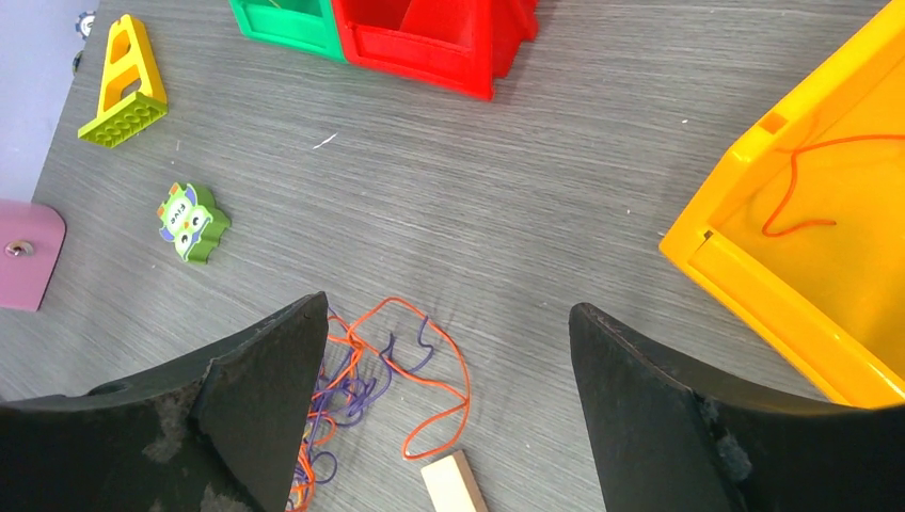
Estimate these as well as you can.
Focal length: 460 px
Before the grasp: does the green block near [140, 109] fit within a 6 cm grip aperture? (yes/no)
yes

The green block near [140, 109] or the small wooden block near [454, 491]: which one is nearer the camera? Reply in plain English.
Looks like the small wooden block.

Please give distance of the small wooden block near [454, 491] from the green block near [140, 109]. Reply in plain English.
roughly 46.2 cm

